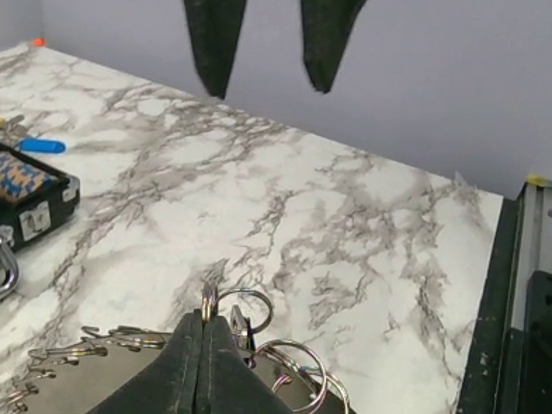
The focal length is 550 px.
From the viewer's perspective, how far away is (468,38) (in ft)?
2.140

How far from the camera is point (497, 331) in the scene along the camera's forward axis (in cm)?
45.9

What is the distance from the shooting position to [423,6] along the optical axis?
0.655m

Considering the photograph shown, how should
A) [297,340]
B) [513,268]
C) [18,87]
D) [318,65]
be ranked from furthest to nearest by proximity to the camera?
[18,87]
[513,268]
[297,340]
[318,65]

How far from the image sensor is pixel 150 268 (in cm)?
44.3

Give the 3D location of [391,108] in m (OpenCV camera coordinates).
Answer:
(0.143, -0.121, 0.718)

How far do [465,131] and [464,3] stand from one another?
0.145 meters

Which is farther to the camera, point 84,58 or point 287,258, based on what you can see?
point 84,58

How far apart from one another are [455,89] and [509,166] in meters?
0.116

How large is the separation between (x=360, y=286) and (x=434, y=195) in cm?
20.9

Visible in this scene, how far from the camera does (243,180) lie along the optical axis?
0.592 m

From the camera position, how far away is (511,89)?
0.660 metres

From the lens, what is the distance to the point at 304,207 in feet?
1.855

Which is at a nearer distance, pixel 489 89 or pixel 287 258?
pixel 287 258

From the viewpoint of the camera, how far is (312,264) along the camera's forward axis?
48.7 cm

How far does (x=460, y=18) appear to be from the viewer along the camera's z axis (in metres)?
0.647

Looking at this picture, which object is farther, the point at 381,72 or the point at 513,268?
the point at 381,72

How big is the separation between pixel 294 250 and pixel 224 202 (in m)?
0.093

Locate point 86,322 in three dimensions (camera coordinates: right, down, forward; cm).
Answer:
(-13.7, 8.3, 38.1)

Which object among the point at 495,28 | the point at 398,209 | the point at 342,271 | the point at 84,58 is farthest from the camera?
the point at 84,58

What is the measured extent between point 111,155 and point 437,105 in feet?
1.284

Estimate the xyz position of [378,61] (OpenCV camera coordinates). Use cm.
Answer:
(12.3, -17.5, 69.8)

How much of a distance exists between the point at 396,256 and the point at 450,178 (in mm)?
252
